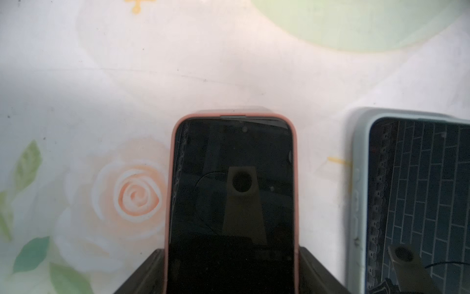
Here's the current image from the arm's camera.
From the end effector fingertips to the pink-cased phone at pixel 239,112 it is 7.7 cm.
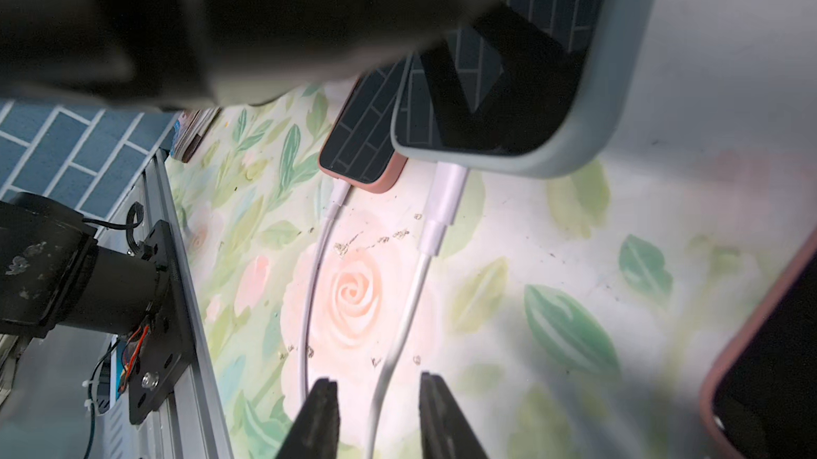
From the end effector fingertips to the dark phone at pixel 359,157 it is 14.2 cm.
